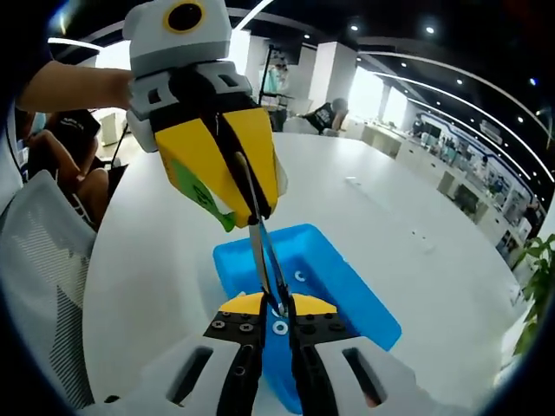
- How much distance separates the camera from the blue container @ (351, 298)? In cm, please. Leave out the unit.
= 16.8
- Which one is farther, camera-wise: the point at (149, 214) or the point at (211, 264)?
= point at (149, 214)
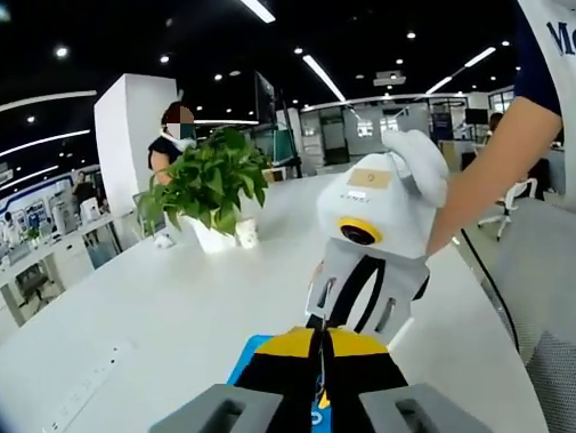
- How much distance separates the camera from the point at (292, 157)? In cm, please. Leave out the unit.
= 190.3
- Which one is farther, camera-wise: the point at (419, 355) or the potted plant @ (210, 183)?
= potted plant @ (210, 183)
